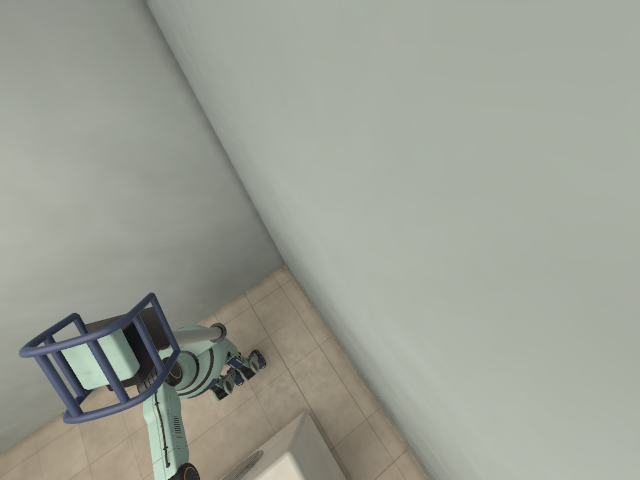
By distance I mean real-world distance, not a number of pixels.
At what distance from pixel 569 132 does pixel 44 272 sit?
142.0cm

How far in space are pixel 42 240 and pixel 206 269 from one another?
807 millimetres

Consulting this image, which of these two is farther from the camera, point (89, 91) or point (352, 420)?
point (352, 420)

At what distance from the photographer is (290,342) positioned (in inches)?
82.62

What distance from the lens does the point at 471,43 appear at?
3.00 inches

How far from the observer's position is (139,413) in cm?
194.5

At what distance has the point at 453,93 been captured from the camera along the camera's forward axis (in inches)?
3.52

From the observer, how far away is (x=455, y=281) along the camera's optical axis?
154 millimetres

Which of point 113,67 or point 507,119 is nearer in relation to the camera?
point 507,119

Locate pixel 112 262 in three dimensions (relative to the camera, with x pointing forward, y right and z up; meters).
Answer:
(1.115, -0.905, -0.098)

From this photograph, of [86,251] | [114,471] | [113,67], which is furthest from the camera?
[114,471]

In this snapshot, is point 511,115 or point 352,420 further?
point 352,420

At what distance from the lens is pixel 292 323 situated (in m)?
2.157

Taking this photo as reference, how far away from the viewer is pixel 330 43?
0.129 meters

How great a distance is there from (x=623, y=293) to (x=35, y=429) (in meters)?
3.208

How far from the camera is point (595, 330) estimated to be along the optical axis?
94 mm

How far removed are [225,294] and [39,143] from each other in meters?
1.579

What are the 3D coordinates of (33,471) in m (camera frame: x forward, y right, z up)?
(1.831, -2.051, -1.657)

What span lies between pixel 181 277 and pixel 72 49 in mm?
1179

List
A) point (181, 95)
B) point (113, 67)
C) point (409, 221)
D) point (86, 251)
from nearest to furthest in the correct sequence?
point (409, 221) → point (113, 67) → point (181, 95) → point (86, 251)

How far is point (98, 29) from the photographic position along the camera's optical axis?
0.573 m

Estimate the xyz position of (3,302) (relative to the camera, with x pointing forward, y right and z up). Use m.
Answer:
(0.952, -1.178, -0.233)

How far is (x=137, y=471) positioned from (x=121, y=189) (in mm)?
2115
